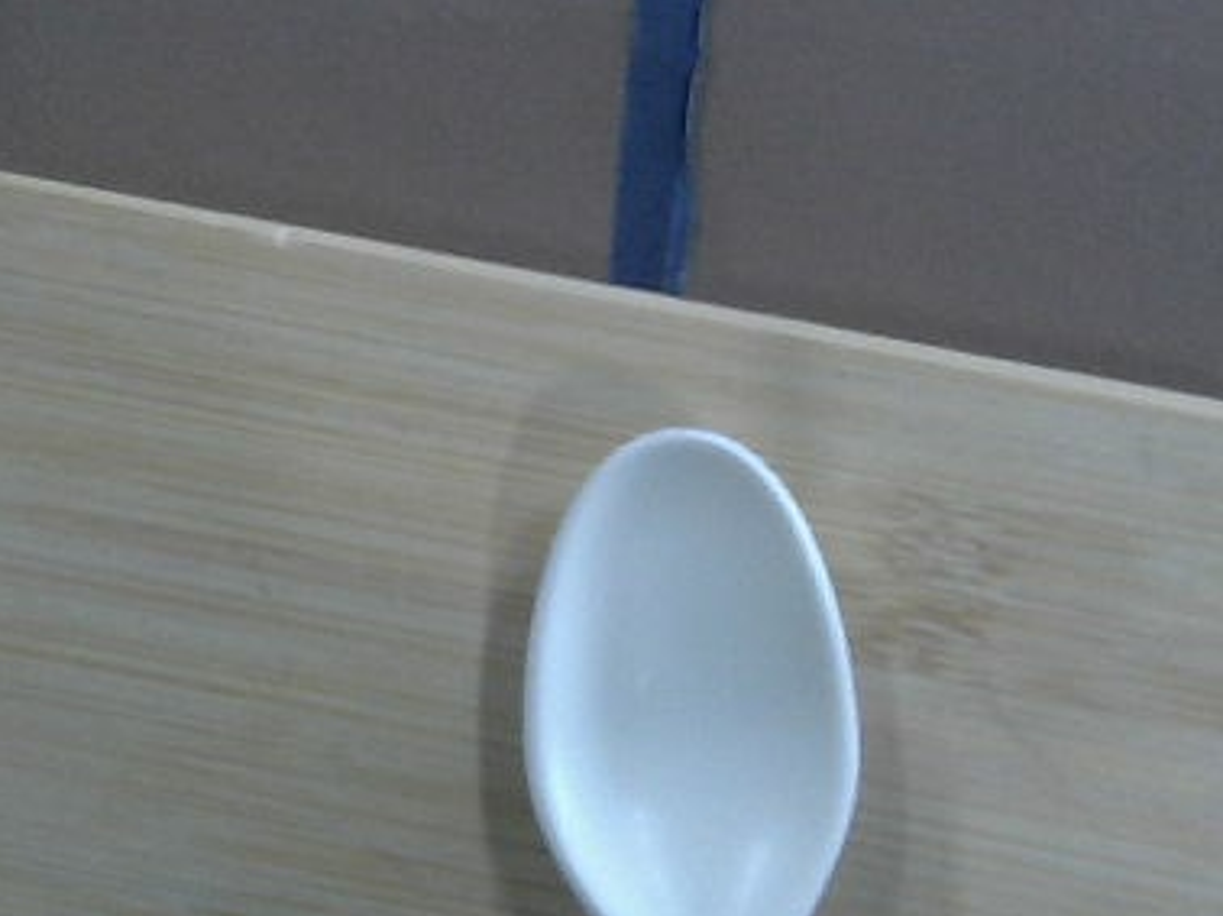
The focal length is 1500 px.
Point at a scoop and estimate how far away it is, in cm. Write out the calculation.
Position in the image: (690, 658)
Edges: (528, 767), (855, 767)
Apparent size = 855 − 528 = 327 px
True size ≈ 3.3 cm
Depth = focal length × true size / apparent size = 1500 × 3.3 / 327 = 15.1 cm
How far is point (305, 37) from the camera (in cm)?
18.3
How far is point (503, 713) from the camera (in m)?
0.159
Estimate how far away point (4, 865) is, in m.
0.159
